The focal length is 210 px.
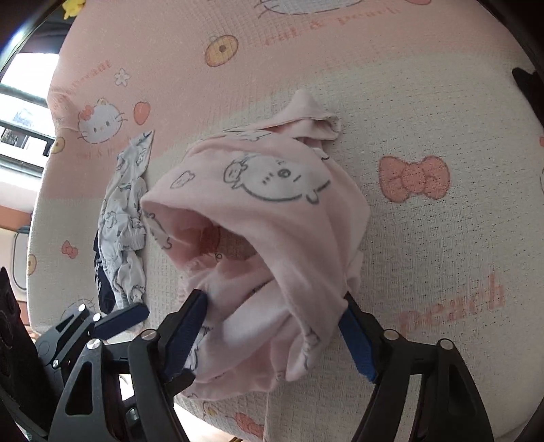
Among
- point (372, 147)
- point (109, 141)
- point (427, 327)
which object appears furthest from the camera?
point (109, 141)

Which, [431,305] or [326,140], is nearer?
[431,305]

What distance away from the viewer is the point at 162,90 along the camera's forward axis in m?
0.305

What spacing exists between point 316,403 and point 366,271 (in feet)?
0.365

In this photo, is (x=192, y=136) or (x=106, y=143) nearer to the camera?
(x=192, y=136)

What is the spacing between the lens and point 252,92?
228 millimetres

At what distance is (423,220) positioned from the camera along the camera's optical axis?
0.379ft

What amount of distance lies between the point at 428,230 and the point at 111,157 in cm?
68.0

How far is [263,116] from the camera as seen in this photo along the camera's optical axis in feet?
0.702

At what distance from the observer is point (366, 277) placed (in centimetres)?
13.2

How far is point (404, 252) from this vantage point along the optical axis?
0.120 meters

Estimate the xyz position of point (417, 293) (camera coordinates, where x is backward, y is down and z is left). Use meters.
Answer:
(-0.111, 0.037, -0.094)

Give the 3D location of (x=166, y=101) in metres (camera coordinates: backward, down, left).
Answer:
(-0.317, -0.265, 0.208)

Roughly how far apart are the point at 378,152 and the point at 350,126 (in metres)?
0.034

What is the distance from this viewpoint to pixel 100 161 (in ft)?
1.366

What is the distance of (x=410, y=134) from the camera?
0.124 meters

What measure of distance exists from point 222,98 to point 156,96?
196 mm

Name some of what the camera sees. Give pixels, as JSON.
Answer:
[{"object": "pink garment", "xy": [272, 211]}]
